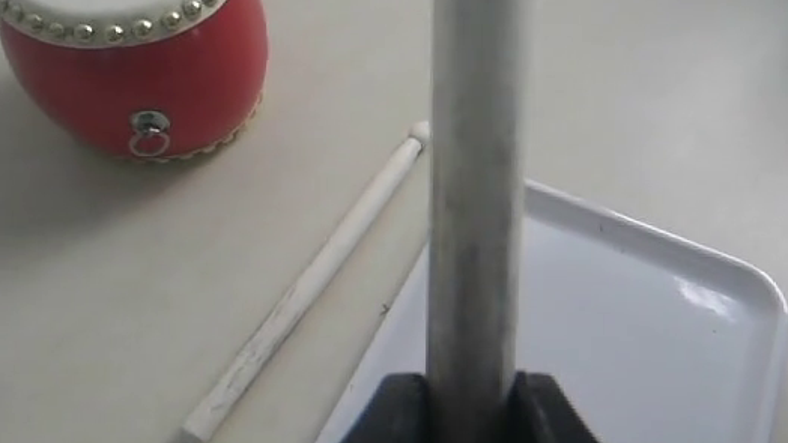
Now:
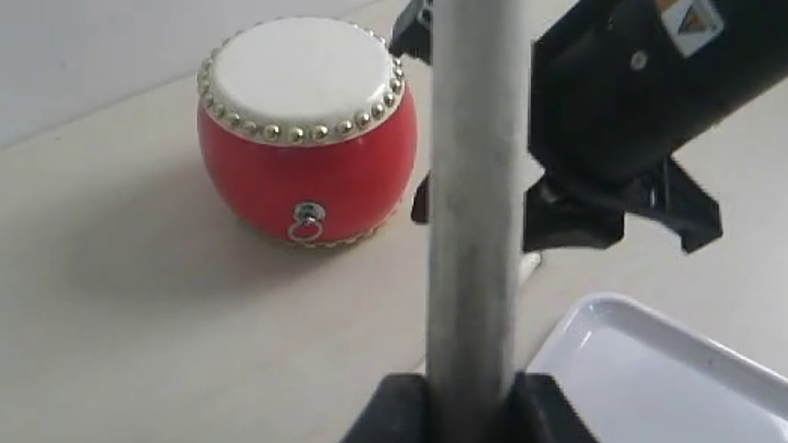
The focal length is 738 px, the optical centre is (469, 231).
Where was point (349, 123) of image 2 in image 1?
[177, 14]
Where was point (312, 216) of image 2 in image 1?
[154, 127]
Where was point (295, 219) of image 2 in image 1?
[135, 132]
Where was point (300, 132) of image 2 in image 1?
[118, 30]
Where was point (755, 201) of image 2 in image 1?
[637, 59]
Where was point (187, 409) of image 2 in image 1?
[44, 356]
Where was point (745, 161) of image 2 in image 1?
[624, 18]
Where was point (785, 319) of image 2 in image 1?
[673, 175]
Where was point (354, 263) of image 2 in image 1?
[216, 174]
